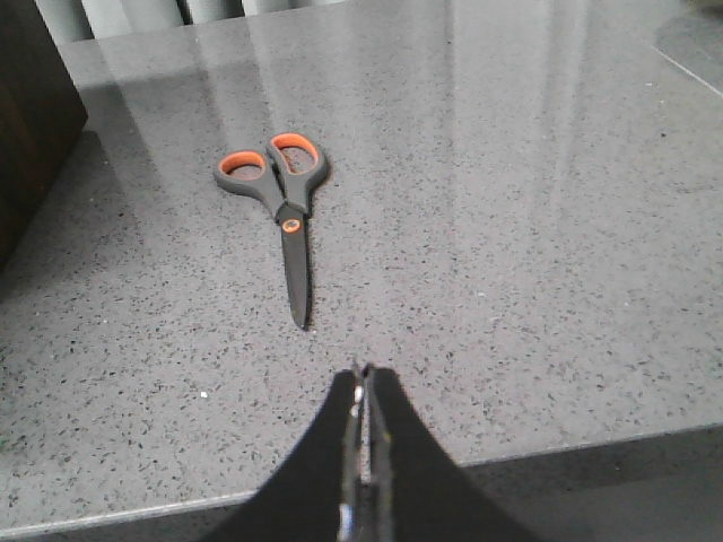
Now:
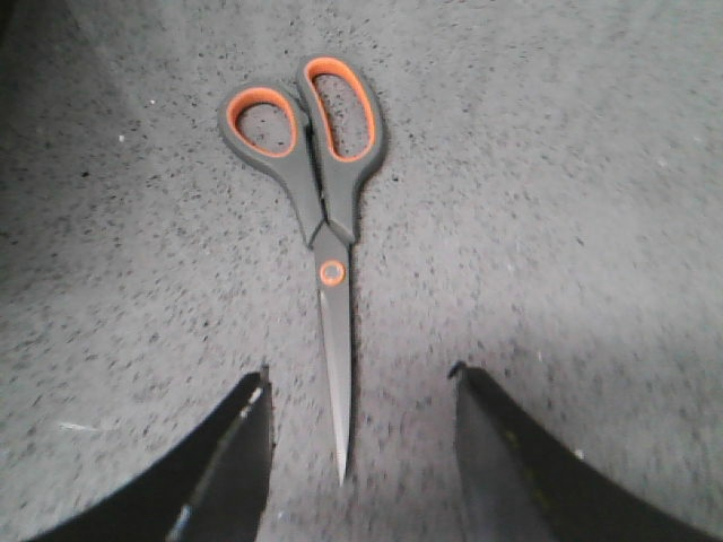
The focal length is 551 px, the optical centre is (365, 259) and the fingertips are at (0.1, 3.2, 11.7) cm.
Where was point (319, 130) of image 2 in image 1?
[280, 165]
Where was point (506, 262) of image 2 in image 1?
[417, 210]
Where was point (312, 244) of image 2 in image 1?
[277, 217]
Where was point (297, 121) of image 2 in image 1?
[266, 161]
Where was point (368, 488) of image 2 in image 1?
[325, 333]
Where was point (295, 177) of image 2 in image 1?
[264, 186]
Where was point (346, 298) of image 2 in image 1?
[302, 237]
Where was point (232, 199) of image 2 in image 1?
[222, 211]
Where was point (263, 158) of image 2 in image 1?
[243, 181]
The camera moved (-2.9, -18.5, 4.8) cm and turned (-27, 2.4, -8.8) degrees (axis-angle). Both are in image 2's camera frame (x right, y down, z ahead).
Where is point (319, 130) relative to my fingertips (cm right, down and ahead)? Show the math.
Match in image 1: (280, 165)
Lens distortion: small
With the camera's turn undone = (280, 165) rotated by (27, -2.4, 8.8) degrees = (275, -171)
Disparity in y = -171 - 130 = -301 px
Pixels from centre = -171 - 259 = -430 px
Depth = (focal length · move down - pixels from centre · move ahead) / disparity = (551 · (-18.5) - (-430) · 4.8) / (-301) = (-10193.5 - (-2064)) / (-301) = -8129.5 / (-301) = 27.0 cm
Right of the camera = (x - centre x) · depth / focal length = (319 - 365) · 27.0 / 551 = -2.3 cm
Down from the camera = (y - centre y) · depth / focal length = (130 - 259) · 27.0 / 551 = -6.3 cm
Offset = (right, down, depth) - fingertips = (-2.3, -6.3, 27.0) - (0.1, 3.2, 11.7) = (-2.4, -9.5, 15.3) cm
Between the fingers? no
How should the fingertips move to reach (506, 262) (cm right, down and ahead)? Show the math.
Match in image 1: (417, 210)
Lens distortion: small
With the camera's turn undone = (417, 210) rotated by (27, -2.4, 8.8) degrees = (431, -75)
Disparity in y = -75 - 262 = -337 px
Pixels from centre = -75 - 259 = -334 px
Depth = (focal length · move down - pixels from centre · move ahead) / disparity = (551 · (-18.5) - (-334) · 4.8) / (-337) = (-10193.5 - (-1603.2)) / (-337) = -8590.3 / (-337) = 25.5 cm
Right of the camera = (x - centre x) · depth / focal length = (506 - 365) · 25.5 / 551 = 6.5 cm
Down from the camera = (y - centre y) · depth / focal length = (262 - 259) · 25.5 / 551 = 0.1 cm
Offset = (right, down, depth) - fingertips = (6.5, 0.1, 25.5) - (0.1, 3.2, 11.7) = (6.4, -3.1, 13.8) cm
Between the fingers? no
